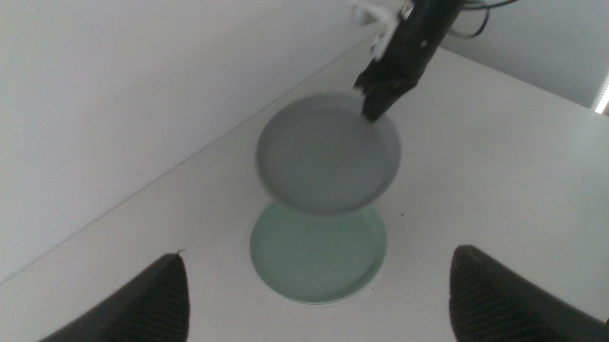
For the spot at pixel (573, 46) versus the green bowl at (319, 261), the deeper object is the spot at pixel (573, 46).
Of the spot at pixel (579, 151) and the spot at pixel (406, 304), the camera is farther from the spot at pixel (579, 151).
The grey bowl at (327, 156) is at a depth of 54.5 cm.
The distance between the camera and the spot at pixel (138, 155) comes out to 67.5 cm.
The picture puts the spot at pixel (443, 311) at a depth of 52.1 cm.
